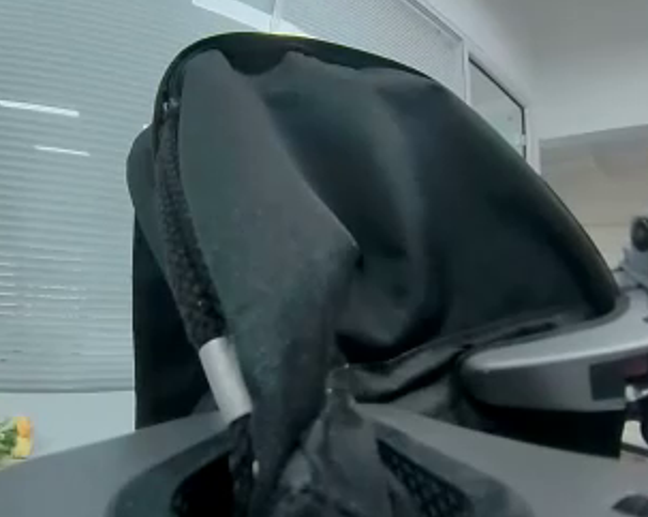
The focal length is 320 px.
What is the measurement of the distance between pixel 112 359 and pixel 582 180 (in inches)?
132.54

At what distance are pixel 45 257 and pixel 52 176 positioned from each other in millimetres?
187

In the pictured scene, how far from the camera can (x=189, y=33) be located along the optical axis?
727 mm

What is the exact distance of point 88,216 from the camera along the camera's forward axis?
25.21 inches

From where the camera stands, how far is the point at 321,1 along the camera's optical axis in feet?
3.191

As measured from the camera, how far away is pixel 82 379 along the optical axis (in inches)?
25.45

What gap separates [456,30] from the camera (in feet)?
4.681

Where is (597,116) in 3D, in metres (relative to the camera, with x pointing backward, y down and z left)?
(-1.779, -0.977, -1.938)

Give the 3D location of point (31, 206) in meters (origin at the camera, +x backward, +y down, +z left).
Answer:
(-0.560, -0.113, 0.655)

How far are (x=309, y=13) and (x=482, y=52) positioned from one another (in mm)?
1280

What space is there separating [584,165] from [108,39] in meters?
3.147

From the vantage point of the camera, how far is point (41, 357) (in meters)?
0.589

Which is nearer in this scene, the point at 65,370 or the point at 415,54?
the point at 65,370

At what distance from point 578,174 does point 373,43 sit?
2.379 metres

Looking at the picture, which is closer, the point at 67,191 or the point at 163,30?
the point at 67,191

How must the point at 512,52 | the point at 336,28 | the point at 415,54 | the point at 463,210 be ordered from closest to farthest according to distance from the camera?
1. the point at 463,210
2. the point at 336,28
3. the point at 415,54
4. the point at 512,52

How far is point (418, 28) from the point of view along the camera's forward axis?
1300mm

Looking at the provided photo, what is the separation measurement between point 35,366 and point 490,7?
9.511 feet

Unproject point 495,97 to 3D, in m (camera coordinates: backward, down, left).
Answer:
(-1.814, -1.027, -1.109)

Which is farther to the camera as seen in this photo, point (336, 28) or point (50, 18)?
point (336, 28)

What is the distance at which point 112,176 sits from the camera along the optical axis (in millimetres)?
662

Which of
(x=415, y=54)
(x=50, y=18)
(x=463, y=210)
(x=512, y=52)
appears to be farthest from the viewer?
(x=512, y=52)

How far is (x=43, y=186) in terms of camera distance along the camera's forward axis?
0.573m
